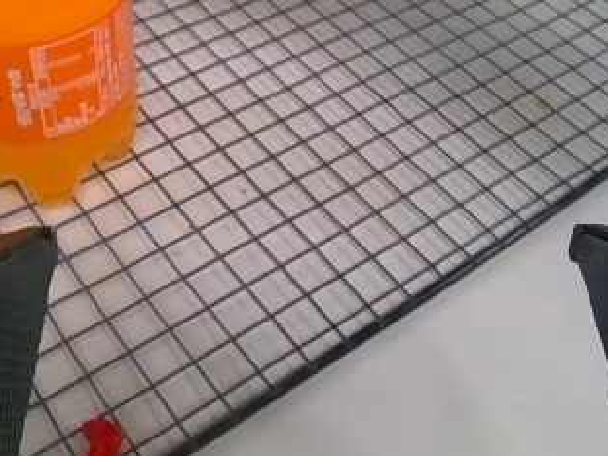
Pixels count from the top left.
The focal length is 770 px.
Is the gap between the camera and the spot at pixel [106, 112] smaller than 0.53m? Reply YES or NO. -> YES
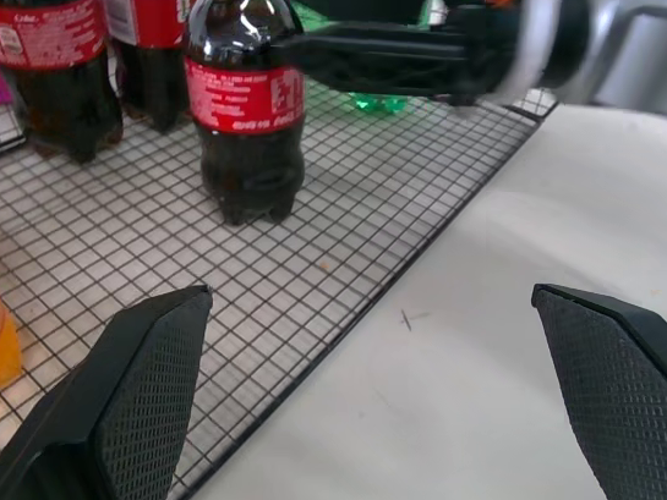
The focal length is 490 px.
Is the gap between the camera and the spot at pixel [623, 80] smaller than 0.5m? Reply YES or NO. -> YES
